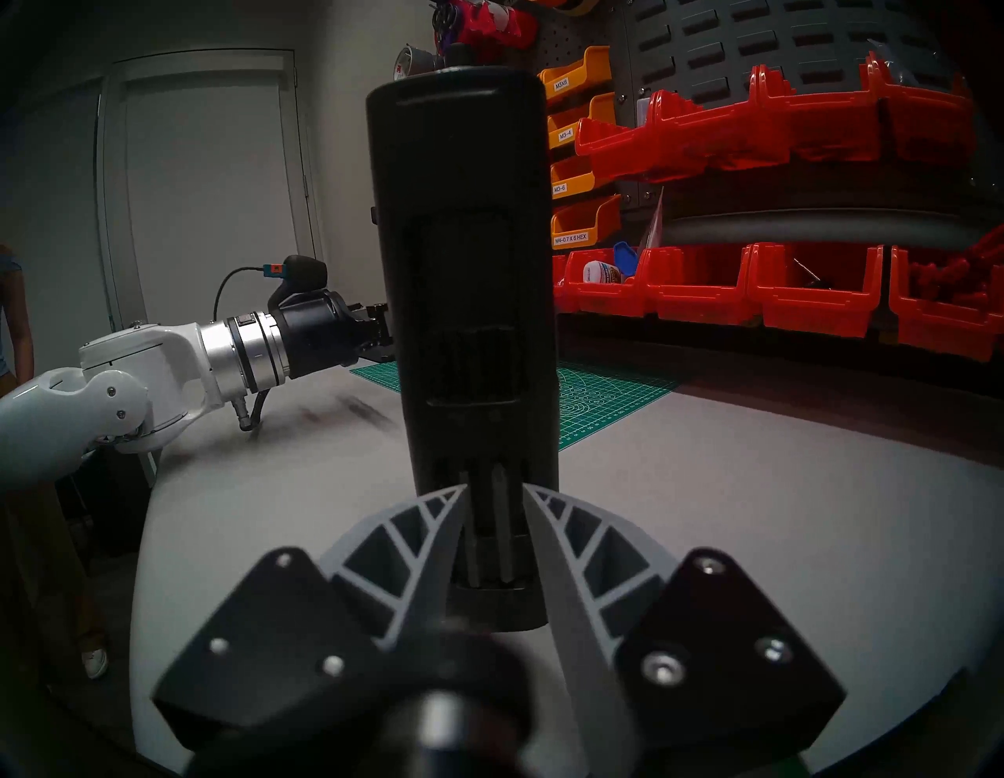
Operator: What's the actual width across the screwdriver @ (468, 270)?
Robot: approximately 2.0 inches
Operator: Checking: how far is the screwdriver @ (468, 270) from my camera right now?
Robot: approximately 4.2 inches
